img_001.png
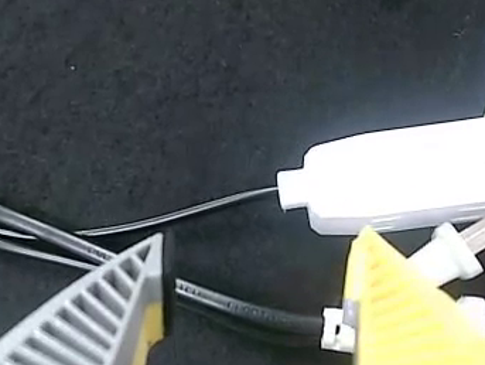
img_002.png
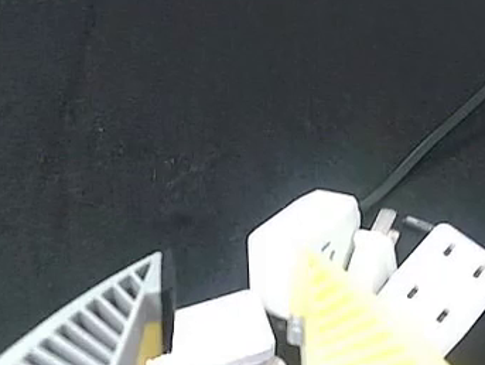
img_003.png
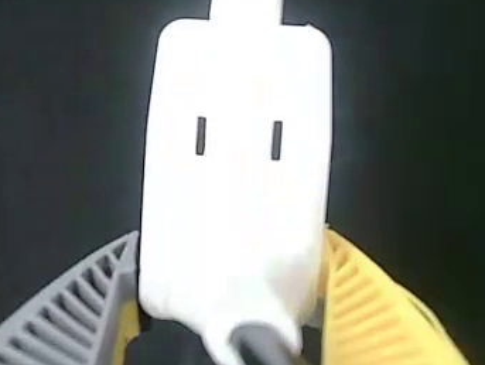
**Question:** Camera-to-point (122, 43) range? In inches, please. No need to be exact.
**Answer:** 8

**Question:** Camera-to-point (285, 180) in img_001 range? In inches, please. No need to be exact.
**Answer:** 7

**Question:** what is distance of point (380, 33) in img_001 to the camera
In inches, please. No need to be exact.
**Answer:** 8

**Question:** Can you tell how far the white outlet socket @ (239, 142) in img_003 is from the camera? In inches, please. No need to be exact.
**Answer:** 5

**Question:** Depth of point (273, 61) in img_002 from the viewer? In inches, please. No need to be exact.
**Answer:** 12

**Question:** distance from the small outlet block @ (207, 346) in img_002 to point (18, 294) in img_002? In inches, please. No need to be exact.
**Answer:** 3

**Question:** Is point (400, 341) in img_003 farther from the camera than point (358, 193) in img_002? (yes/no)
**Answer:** No

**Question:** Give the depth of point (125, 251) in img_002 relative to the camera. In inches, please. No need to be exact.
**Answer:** 10

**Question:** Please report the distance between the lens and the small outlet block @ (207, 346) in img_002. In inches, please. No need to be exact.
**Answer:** 8

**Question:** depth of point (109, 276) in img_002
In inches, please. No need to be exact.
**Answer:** 9

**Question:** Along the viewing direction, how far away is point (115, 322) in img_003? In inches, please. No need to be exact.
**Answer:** 4

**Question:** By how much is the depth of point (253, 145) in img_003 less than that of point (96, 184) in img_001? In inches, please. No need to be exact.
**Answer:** 3

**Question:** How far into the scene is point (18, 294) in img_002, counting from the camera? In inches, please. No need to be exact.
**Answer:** 9

